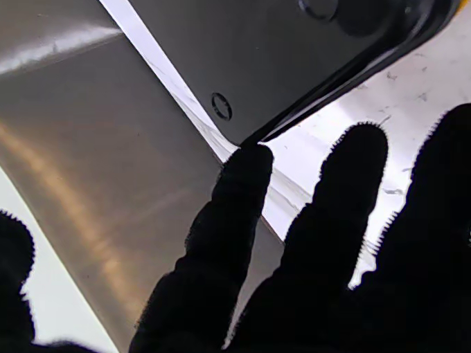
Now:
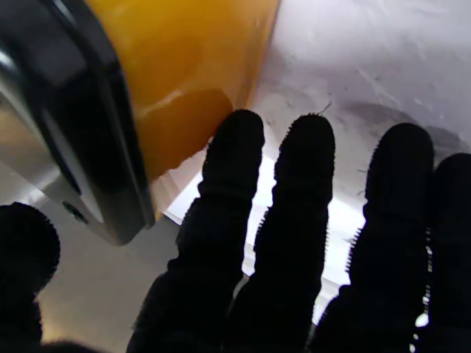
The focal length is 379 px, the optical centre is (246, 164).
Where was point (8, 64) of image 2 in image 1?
out of view
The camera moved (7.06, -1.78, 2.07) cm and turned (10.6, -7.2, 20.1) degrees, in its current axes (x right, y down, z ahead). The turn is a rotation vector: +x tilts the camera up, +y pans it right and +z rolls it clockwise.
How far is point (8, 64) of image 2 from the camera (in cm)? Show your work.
Same point in image 1: out of view, so can't triangulate
Estimated depth ≈ 6.5 cm
